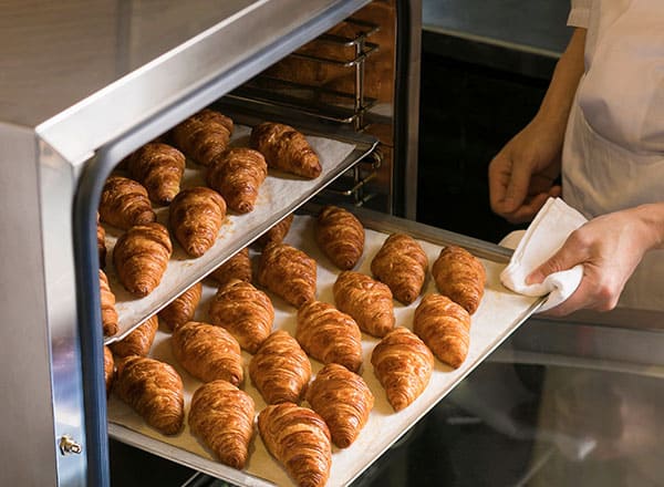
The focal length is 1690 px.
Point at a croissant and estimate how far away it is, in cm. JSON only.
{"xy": [224, 421], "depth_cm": 193.4}
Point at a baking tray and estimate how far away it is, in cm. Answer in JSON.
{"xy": [232, 227], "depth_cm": 218.5}
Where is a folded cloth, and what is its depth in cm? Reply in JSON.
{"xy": [541, 251], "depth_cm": 224.9}
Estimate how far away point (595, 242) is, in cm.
222.7
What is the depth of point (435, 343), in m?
2.114
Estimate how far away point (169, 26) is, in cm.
175.0
